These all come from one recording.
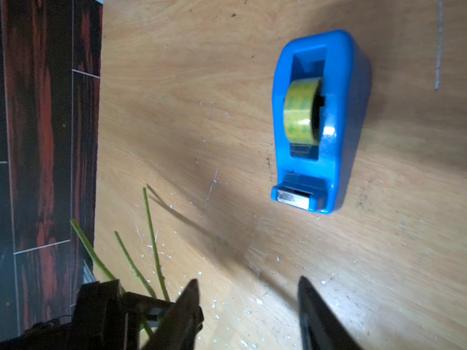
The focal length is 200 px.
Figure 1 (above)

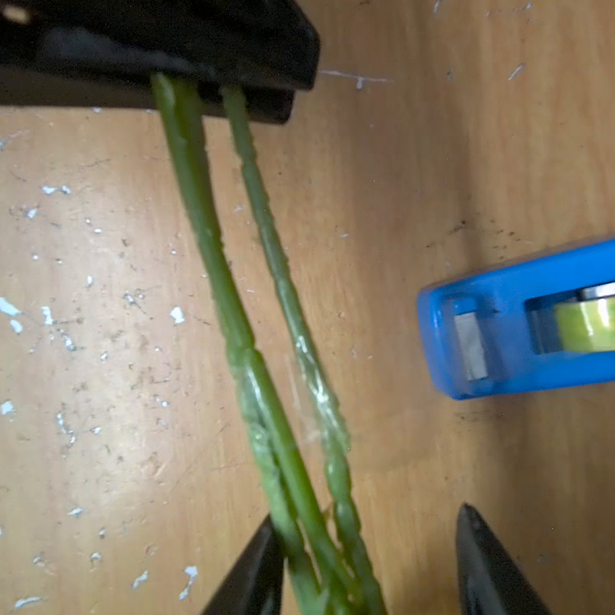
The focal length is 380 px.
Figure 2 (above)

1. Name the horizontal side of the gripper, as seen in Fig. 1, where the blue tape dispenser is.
right
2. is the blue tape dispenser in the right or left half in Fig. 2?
right
